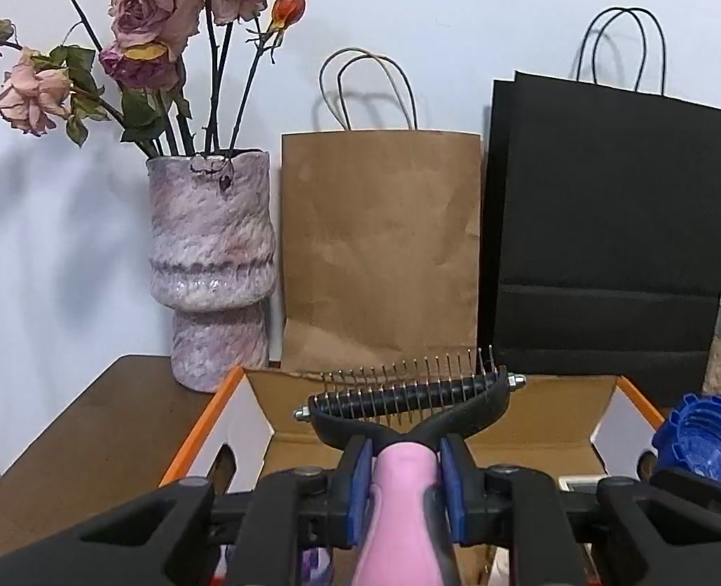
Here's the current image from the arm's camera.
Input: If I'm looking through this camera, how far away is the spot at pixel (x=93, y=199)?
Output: 23.2 inches
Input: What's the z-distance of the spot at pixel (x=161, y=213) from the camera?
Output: 18.3 inches
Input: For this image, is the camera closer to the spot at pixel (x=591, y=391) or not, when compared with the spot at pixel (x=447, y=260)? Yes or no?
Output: yes
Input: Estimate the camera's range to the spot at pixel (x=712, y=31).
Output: 18.8 inches
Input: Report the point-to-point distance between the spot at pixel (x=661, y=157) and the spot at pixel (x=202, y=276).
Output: 17.8 inches
